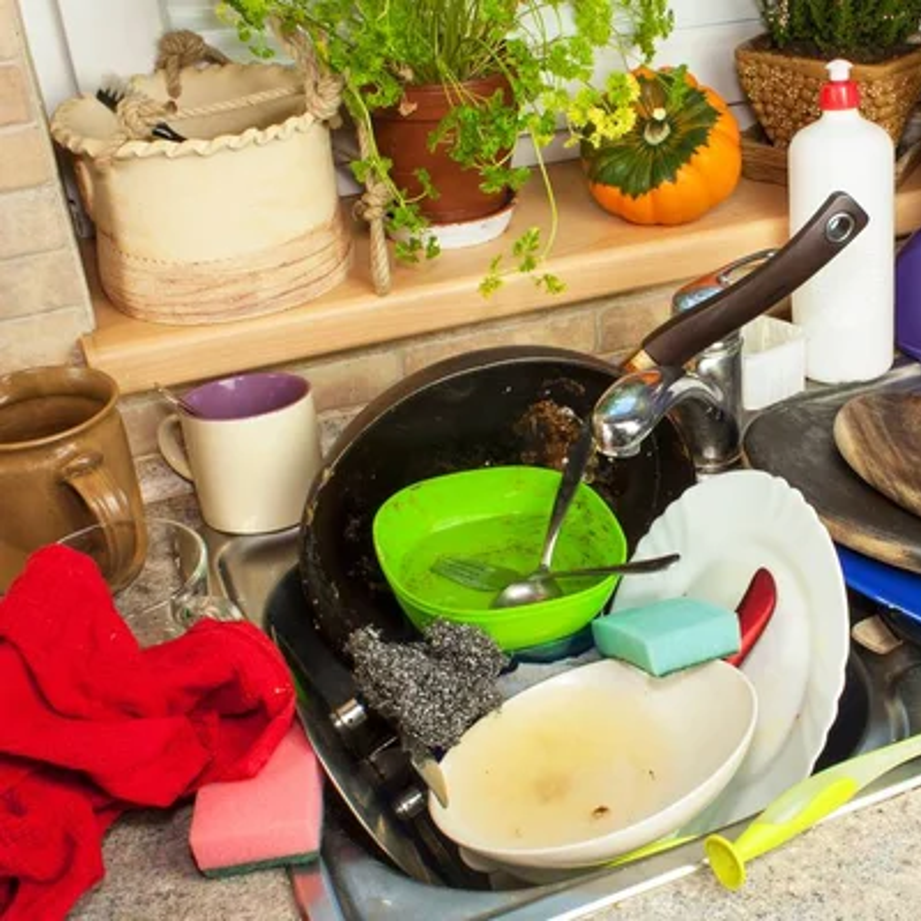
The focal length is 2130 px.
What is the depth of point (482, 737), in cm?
130.3
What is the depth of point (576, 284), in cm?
158.9
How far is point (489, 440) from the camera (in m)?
1.471
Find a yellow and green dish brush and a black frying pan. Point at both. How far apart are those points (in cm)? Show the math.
Yellow and green dish brush: pixel (834, 786), depth: about 122.4 cm
Black frying pan: pixel (516, 429), depth: about 147.2 cm
Difference across the image: about 29.1 cm
Depth difference = 147.2 - 122.4 = 24.8 cm
Distance = sqrt(difference across the image^2 + depth difference^2) = sqrt(29.1^2 + 24.8^2) = 38.2 cm
